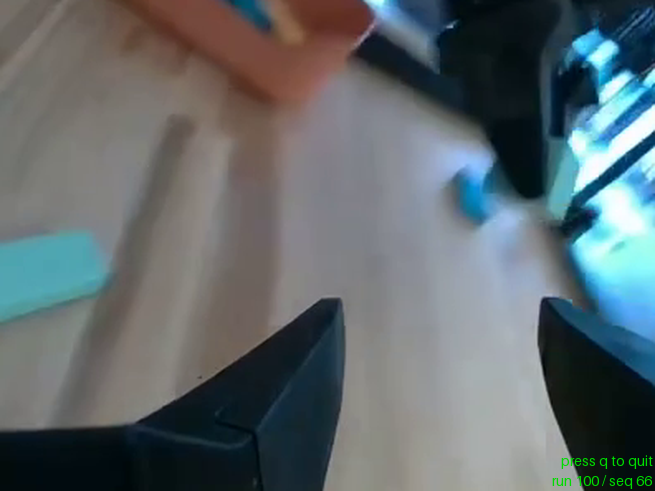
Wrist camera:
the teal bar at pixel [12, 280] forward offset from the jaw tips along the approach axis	10 cm.
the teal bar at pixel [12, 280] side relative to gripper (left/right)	Left.
